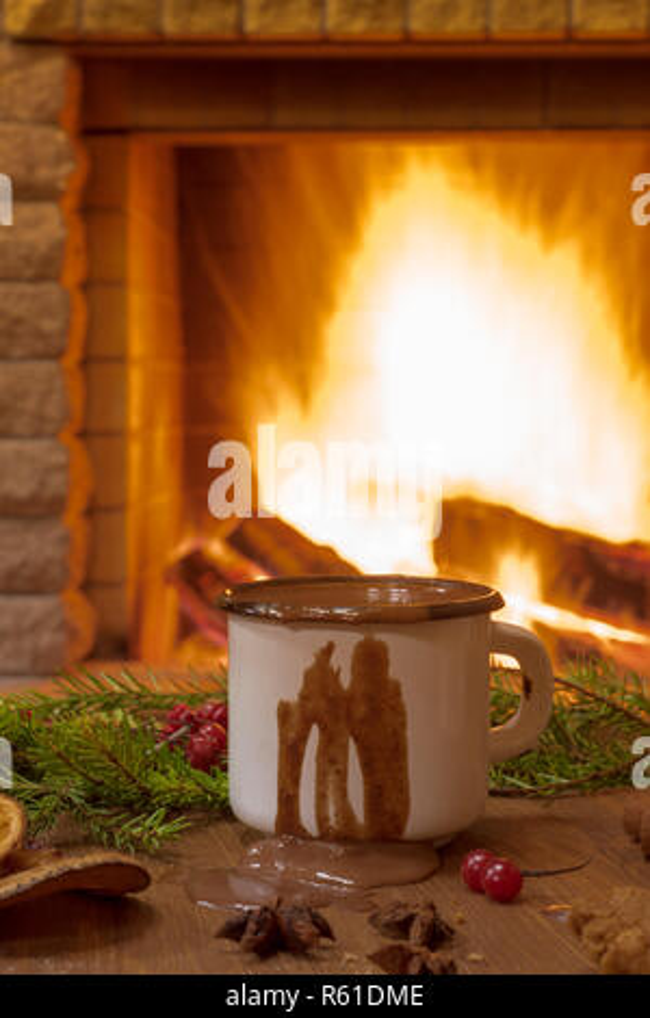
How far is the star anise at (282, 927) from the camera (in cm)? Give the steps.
Opposite edges: (216, 935), (330, 926)
Actual size ~ 4.3 cm
Apparent size = sqrt((330 - 216)**2 + (935 - 926)**2) = 114 px
Focal length ~ 1280 px
Depth = focal length * actual size / apparent size = 1280 * 4.3 / 114 = 48.3 cm
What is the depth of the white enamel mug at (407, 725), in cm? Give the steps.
Opposite edges: (226, 707), (552, 707)
Actual size ~ 14.9 cm
Apparent size = 552 - 226 = 326 px
Depth = focal length * actual size / apparent size = 1280 * 14.9 / 326 = 58.5 cm
